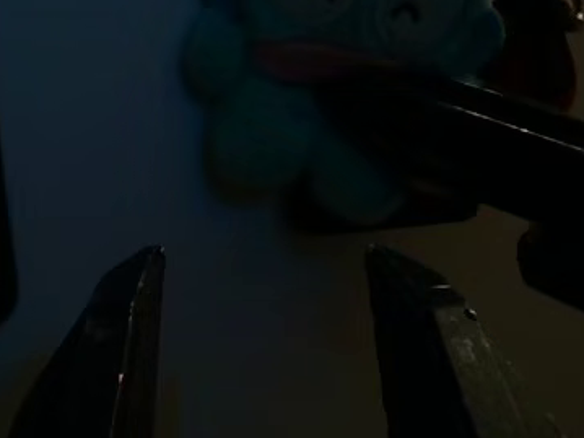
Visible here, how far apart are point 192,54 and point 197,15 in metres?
0.011

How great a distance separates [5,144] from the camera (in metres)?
0.158

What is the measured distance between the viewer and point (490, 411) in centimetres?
7.5

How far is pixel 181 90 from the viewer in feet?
0.628

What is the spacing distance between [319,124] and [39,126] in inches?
3.14

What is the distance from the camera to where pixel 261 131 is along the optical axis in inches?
7.66

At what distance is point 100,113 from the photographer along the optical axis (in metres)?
0.175

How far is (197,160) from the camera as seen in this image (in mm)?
202

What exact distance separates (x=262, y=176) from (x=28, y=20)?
81 mm

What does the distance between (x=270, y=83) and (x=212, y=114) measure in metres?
0.021

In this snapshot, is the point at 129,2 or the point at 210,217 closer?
the point at 129,2

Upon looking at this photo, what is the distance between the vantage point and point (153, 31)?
0.180 metres

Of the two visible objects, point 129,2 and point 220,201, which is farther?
point 220,201

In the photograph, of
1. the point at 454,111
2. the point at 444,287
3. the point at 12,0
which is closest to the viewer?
the point at 444,287

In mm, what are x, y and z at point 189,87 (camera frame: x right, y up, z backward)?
(-30, 38, -193)

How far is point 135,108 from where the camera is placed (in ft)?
0.599

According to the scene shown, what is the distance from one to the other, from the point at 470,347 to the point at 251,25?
130mm

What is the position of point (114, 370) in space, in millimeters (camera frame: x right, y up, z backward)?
(-21, -18, -78)

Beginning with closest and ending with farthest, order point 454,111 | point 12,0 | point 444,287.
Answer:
point 444,287 → point 12,0 → point 454,111

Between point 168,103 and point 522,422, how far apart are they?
14.1cm

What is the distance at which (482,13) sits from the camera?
18.6 cm

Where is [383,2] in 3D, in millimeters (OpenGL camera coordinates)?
(24, 58, -179)

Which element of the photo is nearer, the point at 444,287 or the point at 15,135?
the point at 444,287
